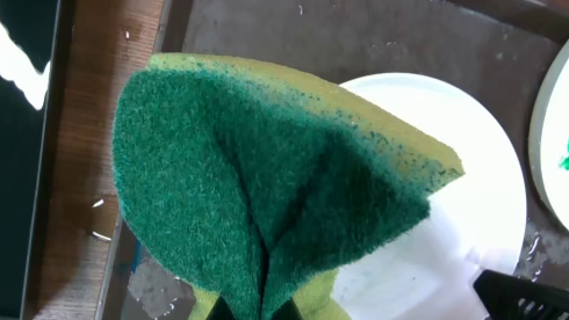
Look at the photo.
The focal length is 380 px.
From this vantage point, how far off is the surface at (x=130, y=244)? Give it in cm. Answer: 21.1 centimeters
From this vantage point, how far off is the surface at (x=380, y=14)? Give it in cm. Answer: 23.5 centimeters
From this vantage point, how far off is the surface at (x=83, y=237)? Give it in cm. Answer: 20.8 centimeters
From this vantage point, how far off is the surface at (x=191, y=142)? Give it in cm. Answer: 8.1 centimeters
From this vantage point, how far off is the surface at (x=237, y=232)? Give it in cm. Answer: 8.0 centimeters
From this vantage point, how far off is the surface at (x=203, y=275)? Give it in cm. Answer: 8.0 centimeters
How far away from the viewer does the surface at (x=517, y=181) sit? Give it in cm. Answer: 24.7 centimeters
